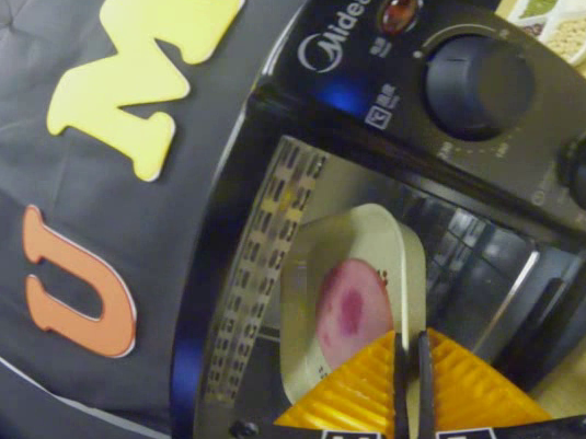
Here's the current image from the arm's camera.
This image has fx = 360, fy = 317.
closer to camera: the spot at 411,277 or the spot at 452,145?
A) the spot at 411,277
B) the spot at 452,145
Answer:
B
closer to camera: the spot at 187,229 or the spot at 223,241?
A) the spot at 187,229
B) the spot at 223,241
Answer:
B
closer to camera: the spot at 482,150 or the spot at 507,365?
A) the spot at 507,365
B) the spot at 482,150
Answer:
B
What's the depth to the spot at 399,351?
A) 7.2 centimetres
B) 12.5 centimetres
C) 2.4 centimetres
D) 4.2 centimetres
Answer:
B
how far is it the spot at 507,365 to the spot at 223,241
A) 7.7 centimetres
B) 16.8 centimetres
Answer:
B
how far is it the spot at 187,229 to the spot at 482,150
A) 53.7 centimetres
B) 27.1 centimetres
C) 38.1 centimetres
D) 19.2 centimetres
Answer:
A
